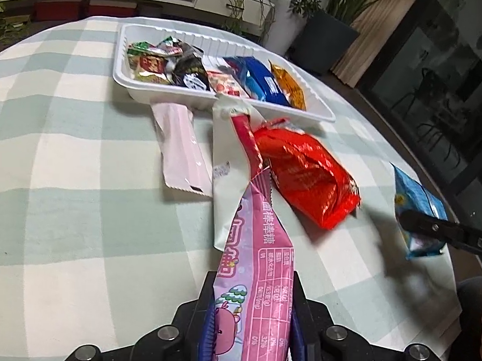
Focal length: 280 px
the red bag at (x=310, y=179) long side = 11.4 cm
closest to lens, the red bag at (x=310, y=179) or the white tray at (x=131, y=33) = the red bag
